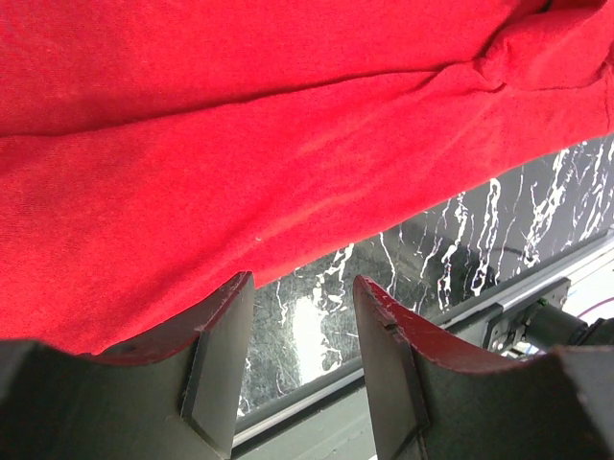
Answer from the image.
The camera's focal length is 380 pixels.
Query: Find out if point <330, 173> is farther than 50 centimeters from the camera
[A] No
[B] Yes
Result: [A] No
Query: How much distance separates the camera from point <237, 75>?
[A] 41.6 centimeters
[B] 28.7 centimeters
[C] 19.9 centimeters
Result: [C] 19.9 centimeters
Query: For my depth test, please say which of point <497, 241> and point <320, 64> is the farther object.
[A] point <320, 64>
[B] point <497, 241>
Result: [B] point <497, 241>
